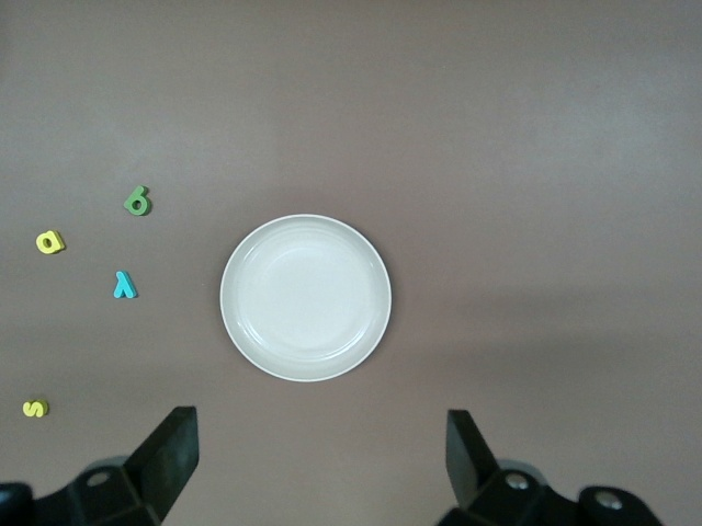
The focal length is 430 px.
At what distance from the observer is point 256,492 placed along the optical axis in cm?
54.8

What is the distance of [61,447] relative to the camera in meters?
0.54

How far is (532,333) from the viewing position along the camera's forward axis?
523 mm

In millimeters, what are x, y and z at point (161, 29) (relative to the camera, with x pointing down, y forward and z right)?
(-268, 477, -218)

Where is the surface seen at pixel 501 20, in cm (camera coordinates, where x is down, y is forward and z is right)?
(-27.9, 47.9, 16.9)

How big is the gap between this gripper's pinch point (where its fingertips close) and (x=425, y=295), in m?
0.37

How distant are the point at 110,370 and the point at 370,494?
36.7 centimetres

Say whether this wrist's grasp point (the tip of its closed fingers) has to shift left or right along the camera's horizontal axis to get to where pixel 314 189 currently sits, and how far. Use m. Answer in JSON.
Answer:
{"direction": "left", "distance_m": 0.036}

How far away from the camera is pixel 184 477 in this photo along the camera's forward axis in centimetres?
13.6

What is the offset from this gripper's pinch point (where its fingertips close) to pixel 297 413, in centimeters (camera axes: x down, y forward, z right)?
(12.8, 37.1, -6.0)

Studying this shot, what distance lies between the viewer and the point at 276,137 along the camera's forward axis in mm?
493

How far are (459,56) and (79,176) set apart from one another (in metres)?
0.47

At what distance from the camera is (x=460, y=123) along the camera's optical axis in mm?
492

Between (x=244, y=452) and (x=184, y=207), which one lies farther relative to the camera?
(x=244, y=452)

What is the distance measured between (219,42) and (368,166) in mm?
219

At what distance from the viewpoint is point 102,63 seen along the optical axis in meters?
0.48

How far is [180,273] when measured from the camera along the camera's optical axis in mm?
512

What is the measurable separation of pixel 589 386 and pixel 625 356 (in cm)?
5.8

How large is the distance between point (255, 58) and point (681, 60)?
0.49 m

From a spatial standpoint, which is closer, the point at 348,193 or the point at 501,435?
the point at 348,193

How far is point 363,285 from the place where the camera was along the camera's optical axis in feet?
1.66

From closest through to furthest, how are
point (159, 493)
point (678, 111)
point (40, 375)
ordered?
point (159, 493) < point (678, 111) < point (40, 375)

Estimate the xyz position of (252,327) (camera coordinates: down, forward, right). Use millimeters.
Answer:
(75, 511, -121)

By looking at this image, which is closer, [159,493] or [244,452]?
[159,493]

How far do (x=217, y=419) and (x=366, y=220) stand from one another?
0.31 m

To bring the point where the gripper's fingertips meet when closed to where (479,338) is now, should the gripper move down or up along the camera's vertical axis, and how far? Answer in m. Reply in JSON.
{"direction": "down", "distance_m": 0.031}

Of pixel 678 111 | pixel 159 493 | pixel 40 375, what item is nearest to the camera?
pixel 159 493
